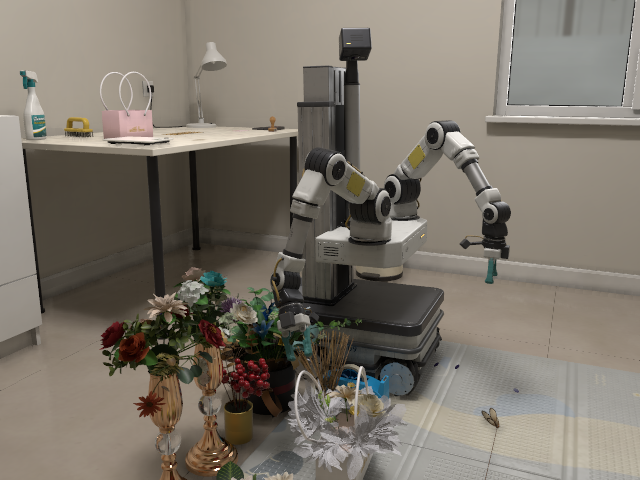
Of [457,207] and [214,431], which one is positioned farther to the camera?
[457,207]

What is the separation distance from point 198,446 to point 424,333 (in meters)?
0.79

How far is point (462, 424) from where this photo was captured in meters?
1.70

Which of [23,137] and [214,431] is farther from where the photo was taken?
[23,137]

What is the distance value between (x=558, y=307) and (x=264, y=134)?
5.161 ft

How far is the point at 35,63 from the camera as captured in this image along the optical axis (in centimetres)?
256.0

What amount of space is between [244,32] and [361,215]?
2.04m

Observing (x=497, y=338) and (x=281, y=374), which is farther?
(x=497, y=338)

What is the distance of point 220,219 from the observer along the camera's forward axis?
369.0 centimetres

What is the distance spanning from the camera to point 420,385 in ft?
6.31

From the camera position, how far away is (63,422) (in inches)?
67.22

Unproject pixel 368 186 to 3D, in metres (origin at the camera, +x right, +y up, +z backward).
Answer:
(0.136, 0.150, -1.653)

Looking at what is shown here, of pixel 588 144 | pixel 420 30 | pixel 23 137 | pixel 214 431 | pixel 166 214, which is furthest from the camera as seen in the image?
pixel 166 214

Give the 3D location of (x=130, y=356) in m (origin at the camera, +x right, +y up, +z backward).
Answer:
(-0.378, -0.232, -1.177)

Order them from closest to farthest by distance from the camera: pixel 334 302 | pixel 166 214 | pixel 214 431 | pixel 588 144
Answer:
pixel 214 431
pixel 334 302
pixel 588 144
pixel 166 214

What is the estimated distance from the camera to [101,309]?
102.37 inches

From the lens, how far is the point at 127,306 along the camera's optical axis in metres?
2.64

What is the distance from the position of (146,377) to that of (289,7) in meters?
2.16

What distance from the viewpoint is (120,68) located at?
3.03m

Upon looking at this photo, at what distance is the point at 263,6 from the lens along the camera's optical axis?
3.27 meters

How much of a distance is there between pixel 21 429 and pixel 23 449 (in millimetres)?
110

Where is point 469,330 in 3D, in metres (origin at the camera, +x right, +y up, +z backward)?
(0.608, -0.368, -2.397)

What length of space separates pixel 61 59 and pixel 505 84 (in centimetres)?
211.9
